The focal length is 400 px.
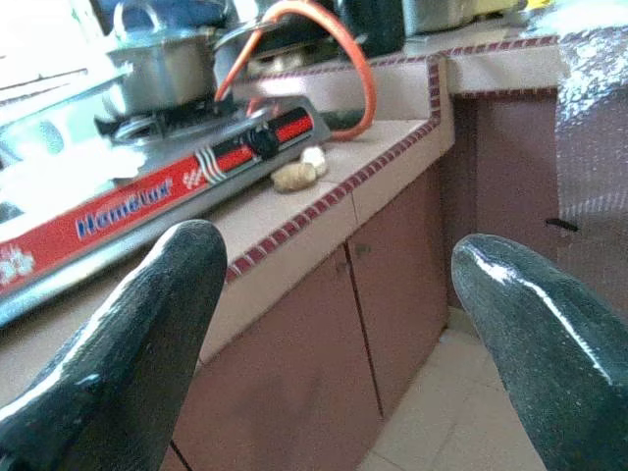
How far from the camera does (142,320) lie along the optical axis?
64 mm

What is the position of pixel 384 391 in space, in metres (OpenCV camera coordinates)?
(0.146, 0.348, 0.881)

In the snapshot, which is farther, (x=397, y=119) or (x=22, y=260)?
(x=397, y=119)

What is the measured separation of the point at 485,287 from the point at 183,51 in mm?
650

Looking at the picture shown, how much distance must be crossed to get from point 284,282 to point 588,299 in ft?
1.371

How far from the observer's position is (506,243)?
0.292 feet

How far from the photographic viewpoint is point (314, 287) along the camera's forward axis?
607mm

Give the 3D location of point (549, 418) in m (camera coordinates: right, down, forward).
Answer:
(0.041, 0.032, 0.069)

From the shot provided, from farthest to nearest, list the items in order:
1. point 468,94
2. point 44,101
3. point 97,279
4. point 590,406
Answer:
1. point 468,94
2. point 44,101
3. point 97,279
4. point 590,406

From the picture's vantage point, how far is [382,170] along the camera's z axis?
1.994 ft

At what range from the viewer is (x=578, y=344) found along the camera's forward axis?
0.061m

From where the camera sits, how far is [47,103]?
504mm

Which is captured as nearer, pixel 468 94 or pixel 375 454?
pixel 468 94

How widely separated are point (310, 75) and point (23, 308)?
0.692m

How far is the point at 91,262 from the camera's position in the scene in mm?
412

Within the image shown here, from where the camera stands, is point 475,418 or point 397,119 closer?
point 397,119

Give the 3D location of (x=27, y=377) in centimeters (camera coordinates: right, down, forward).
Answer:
(-23.6, 11.6, 32.0)

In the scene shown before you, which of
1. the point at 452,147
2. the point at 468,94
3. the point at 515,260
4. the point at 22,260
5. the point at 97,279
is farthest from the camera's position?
the point at 452,147

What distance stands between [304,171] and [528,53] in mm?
410

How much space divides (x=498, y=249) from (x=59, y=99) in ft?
1.945

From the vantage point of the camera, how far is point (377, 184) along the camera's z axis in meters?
0.605

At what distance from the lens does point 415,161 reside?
0.686 metres

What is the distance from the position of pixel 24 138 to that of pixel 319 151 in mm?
442
